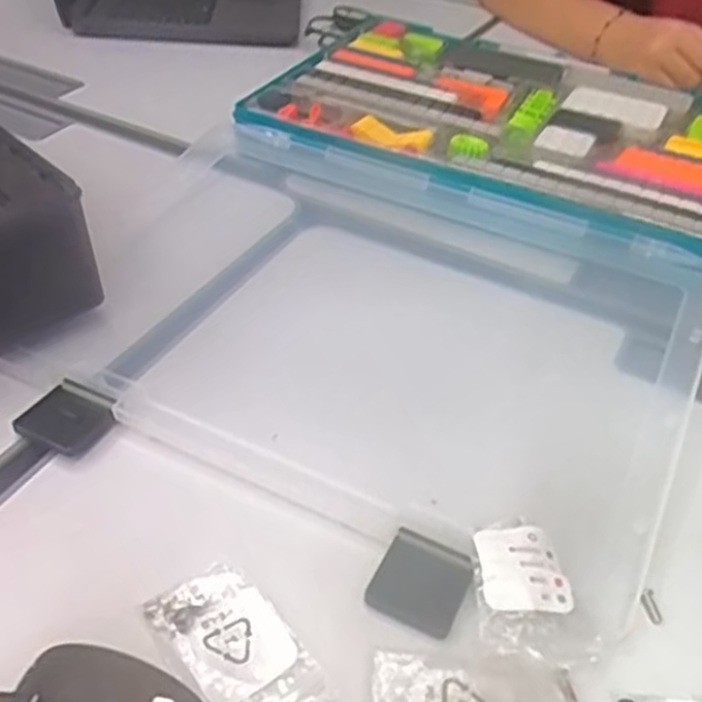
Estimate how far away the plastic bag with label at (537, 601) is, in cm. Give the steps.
Endpoints: (494, 522), (569, 668)
Real size: about 6.8 cm
Apparent size = sqrt((569 - 494)^2 + (668 - 522)^2) = 164 px
Focal length: about 810 px
Distance = focal length * real size / apparent size = 810 * 6.8 / 164 = 33.6 cm
